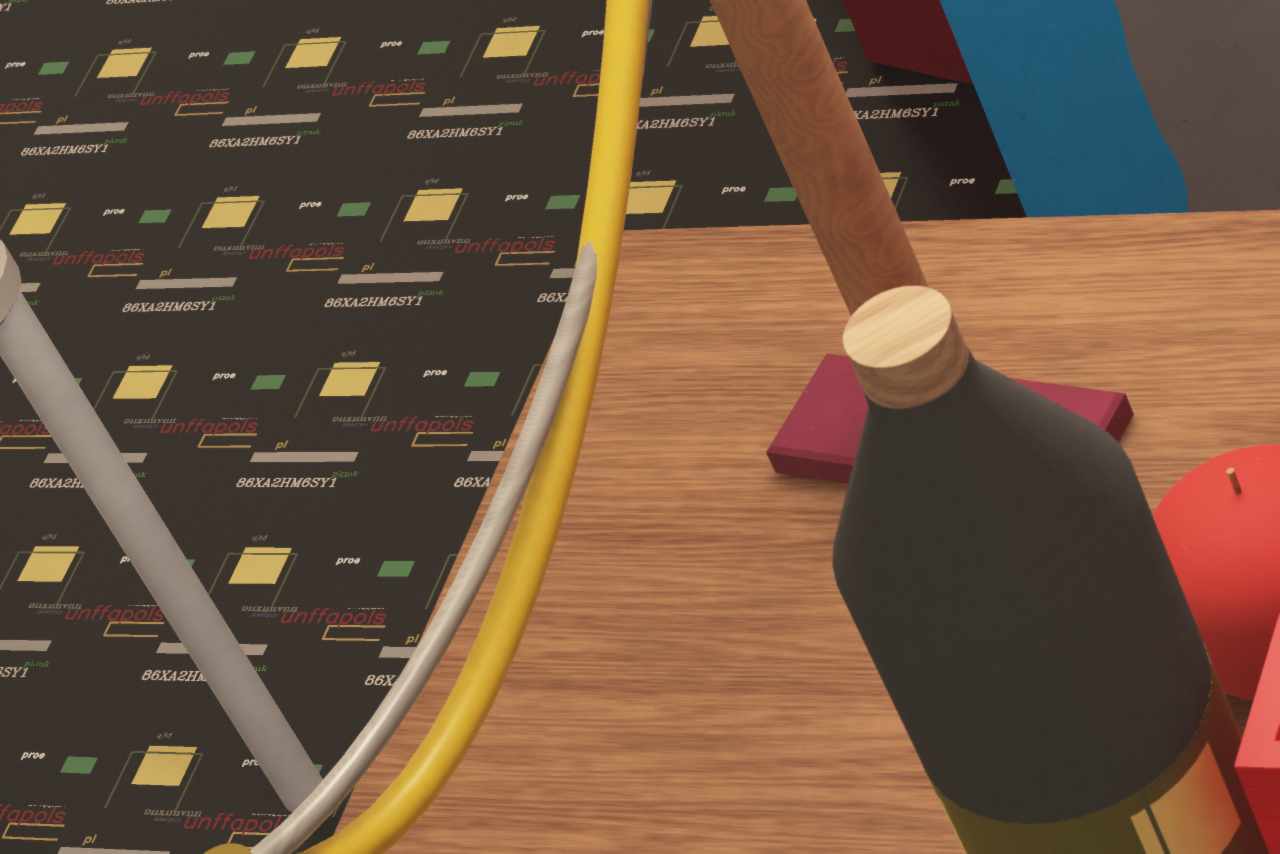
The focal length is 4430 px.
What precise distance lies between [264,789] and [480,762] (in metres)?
1.17

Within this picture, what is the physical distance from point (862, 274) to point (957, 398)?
1.130ft

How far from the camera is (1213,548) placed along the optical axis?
140.8cm

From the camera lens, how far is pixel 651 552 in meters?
1.61

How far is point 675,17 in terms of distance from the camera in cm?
311.4

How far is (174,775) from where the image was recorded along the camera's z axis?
2.75 meters

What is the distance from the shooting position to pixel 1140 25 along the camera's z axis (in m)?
2.05

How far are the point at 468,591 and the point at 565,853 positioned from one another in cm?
19.3

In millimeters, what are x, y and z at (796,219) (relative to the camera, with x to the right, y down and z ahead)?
(103, -137, 2914)

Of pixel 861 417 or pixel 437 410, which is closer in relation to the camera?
pixel 861 417

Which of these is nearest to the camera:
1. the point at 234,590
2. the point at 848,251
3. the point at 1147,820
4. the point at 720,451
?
the point at 1147,820

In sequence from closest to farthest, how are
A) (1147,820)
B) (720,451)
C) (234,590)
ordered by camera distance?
1. (1147,820)
2. (720,451)
3. (234,590)

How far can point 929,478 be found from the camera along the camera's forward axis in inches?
46.46

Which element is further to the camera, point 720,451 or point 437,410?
point 437,410

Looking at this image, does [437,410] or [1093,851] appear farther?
[437,410]

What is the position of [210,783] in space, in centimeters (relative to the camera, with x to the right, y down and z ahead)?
(-26.5, 22.0, 273.4)

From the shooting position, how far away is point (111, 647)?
9.371 ft

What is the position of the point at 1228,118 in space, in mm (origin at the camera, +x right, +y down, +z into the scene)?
(276, -144, 2073)

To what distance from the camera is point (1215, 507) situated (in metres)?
1.42

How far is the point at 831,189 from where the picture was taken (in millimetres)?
1488

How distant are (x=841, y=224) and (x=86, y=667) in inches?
56.50

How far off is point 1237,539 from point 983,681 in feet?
0.74

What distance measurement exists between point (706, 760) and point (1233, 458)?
0.723 feet
